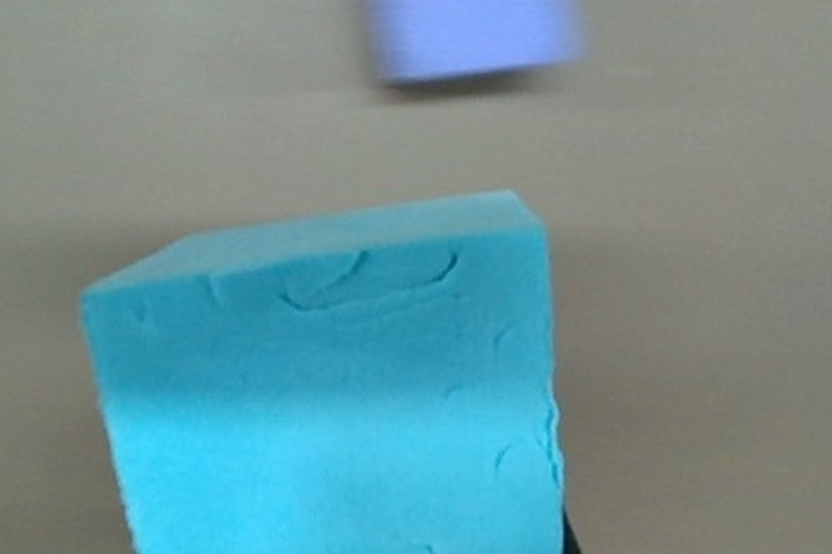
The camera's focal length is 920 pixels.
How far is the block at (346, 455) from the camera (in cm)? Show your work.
Real size ≈ 5.9 cm
Opposite edges: (121, 487), (555, 426)
Size in pixels = sqrt((555 - 121)^2 + (487 - 426)^2) = 438 px
Distance from the camera = focal length * real size / size in pixels = 920 * 5.9 / 438 = 12.4 cm
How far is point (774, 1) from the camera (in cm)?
36.2
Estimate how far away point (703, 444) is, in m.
0.38
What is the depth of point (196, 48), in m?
0.34
